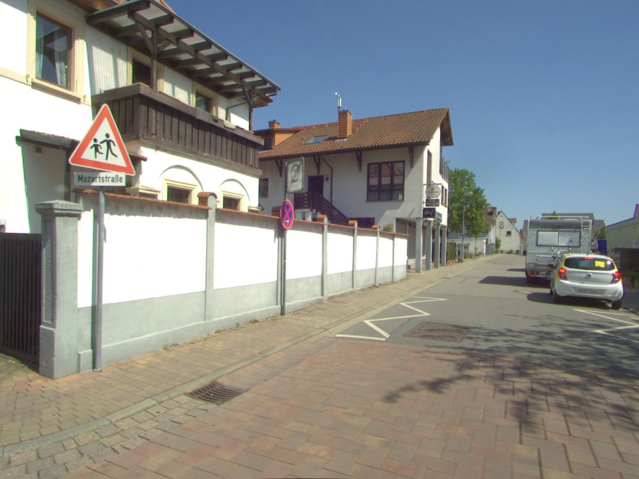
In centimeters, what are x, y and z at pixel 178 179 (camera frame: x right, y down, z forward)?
(-339, -138, 932)

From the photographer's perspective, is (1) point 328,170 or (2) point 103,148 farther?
(1) point 328,170

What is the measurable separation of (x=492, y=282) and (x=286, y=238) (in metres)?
14.0

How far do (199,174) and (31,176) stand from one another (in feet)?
11.7

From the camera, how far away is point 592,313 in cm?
1047

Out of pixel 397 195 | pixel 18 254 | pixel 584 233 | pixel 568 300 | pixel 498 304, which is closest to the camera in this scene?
pixel 18 254

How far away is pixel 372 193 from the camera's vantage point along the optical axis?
77.9 feet

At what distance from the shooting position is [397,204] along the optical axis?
2267 centimetres

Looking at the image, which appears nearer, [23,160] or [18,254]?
[18,254]

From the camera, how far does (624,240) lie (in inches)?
1836

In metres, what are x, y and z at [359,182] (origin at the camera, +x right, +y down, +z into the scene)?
(2.40, -3.26, 23.65)

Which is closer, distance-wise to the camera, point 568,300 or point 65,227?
point 65,227

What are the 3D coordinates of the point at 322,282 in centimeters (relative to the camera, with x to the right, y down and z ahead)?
(8, 109, 1043)

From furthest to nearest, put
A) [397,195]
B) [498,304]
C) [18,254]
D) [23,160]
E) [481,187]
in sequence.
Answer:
1. [481,187]
2. [397,195]
3. [498,304]
4. [23,160]
5. [18,254]

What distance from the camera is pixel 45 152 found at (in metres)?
7.94

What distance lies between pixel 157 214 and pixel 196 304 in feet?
5.01

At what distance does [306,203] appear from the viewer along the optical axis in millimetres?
25208

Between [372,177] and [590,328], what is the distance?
16452 millimetres

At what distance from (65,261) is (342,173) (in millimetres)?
20775

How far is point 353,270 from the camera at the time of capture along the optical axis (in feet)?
41.2

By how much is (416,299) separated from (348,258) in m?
2.43

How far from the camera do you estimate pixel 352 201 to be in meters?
23.8

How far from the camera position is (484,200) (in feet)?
168
